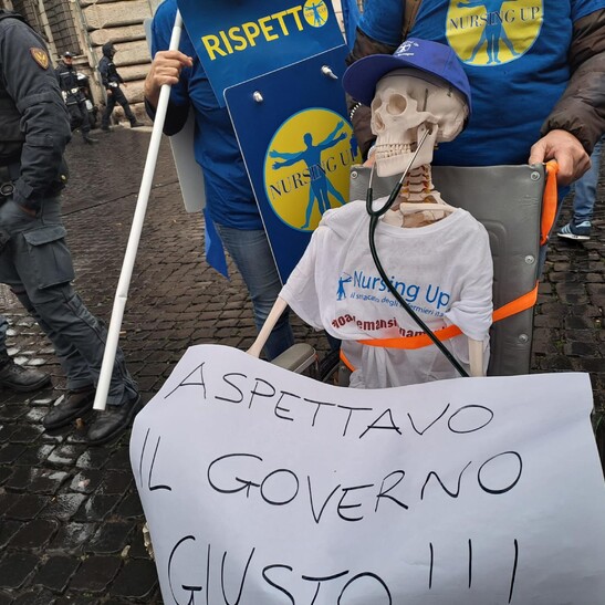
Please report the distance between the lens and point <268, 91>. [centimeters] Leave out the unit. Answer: 215.1
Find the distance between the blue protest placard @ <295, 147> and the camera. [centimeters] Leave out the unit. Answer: 224.2
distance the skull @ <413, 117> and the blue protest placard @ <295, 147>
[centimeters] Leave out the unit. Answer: 61.5
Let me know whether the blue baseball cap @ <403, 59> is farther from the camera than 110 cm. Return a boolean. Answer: True
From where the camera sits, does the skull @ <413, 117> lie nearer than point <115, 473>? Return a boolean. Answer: True
